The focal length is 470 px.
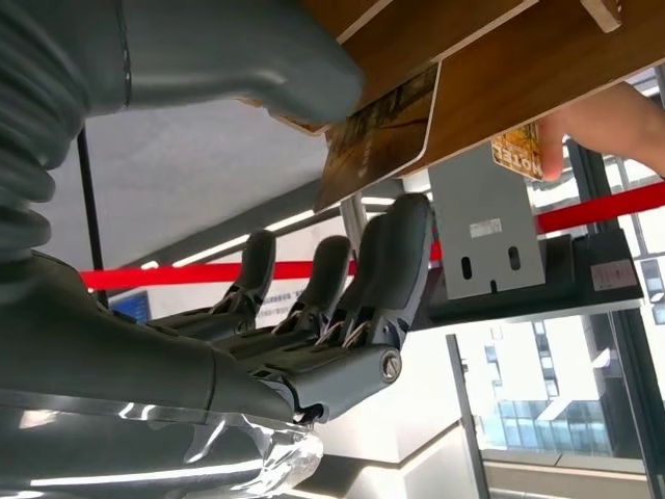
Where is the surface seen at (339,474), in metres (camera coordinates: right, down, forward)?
(0.050, 1.609, 3.282)

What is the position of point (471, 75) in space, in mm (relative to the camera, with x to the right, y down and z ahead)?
(49, -62, 162)

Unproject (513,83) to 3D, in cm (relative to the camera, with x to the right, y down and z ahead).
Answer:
(6.0, -5.4, 14.9)

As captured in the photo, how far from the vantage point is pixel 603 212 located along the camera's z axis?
90.9 centimetres

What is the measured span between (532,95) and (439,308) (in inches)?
33.59

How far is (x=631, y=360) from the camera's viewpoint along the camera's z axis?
9.229 ft

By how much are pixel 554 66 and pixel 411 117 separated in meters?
0.048

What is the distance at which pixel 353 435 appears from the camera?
10.436 ft

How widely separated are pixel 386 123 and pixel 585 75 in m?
0.060

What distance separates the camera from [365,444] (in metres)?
3.126

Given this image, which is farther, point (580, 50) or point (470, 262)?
point (470, 262)

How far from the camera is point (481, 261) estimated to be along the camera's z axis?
3.057 ft

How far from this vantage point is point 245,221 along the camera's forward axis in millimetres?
3739

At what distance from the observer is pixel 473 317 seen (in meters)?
0.914

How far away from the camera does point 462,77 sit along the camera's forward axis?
0.539 ft

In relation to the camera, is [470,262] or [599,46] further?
[470,262]

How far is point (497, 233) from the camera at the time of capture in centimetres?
92.2

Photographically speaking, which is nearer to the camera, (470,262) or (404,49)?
(404,49)

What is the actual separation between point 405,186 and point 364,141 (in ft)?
11.971

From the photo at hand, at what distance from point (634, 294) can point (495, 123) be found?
77.8 cm

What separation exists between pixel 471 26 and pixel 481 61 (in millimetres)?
35
